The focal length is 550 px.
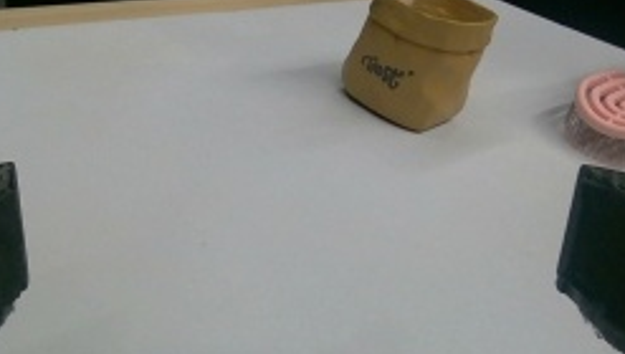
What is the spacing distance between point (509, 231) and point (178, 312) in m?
0.184

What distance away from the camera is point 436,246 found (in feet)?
0.903

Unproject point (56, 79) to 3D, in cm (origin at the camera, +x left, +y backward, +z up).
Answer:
(15.8, -31.9, 6.0)

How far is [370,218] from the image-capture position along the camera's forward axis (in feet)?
0.918

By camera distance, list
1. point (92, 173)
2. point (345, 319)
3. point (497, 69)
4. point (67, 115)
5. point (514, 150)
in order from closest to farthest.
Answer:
point (345, 319) → point (92, 173) → point (67, 115) → point (514, 150) → point (497, 69)

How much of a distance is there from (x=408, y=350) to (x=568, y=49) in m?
0.517

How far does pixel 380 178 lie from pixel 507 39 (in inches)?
14.78

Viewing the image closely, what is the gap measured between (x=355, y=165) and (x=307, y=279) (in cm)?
10.3

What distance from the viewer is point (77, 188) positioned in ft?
0.790

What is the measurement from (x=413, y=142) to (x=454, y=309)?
0.142 m

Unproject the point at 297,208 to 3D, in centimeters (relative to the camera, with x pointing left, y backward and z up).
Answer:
(0.8, -27.2, -1.5)

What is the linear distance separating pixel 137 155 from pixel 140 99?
0.204 ft

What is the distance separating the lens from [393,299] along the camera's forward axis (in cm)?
23.7

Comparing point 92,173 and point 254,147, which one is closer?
point 92,173

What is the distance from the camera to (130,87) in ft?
1.096

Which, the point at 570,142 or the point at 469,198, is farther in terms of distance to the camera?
the point at 570,142

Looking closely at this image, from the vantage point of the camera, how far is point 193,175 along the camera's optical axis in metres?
0.273

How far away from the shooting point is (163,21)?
1.443 ft

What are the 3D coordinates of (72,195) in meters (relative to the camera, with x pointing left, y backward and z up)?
(0.108, -0.235, -0.009)

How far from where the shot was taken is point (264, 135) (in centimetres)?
32.4

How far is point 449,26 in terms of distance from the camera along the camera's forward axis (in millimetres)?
329

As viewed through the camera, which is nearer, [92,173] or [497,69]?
[92,173]

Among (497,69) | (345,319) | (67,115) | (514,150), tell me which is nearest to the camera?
(345,319)
